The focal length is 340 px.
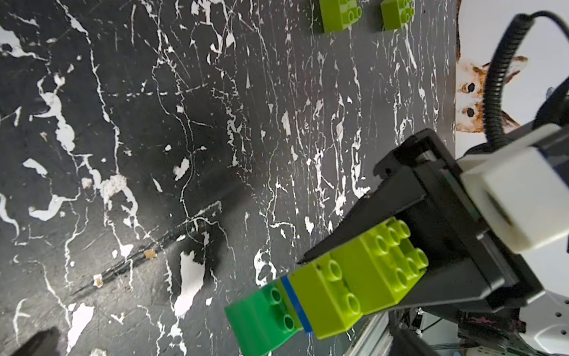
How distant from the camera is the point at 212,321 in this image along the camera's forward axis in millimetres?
249

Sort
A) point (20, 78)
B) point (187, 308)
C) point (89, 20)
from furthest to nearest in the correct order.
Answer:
point (187, 308), point (89, 20), point (20, 78)

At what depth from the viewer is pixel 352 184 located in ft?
1.305

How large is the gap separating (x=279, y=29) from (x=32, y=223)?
213mm

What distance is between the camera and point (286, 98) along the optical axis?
286 millimetres

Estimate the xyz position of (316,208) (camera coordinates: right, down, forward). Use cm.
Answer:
(2.8, 2.7, 34.3)

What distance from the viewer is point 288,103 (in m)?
0.289

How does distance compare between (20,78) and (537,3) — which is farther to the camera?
(537,3)

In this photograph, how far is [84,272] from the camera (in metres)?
0.168

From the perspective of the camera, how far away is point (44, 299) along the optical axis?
0.505ft

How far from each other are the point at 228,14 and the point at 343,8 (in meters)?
0.124

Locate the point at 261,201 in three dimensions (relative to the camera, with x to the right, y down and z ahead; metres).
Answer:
(-0.021, 0.017, 0.277)

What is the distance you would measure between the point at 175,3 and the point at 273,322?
0.178 m

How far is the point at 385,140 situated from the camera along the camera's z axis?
457mm

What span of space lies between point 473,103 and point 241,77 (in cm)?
64.5

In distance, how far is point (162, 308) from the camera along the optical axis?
212mm

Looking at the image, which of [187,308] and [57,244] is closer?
[57,244]

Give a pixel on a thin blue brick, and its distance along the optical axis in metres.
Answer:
(302, 319), 0.181 metres

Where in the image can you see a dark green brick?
(262,323)

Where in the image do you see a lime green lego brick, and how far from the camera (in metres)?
[384, 259], 0.179 metres
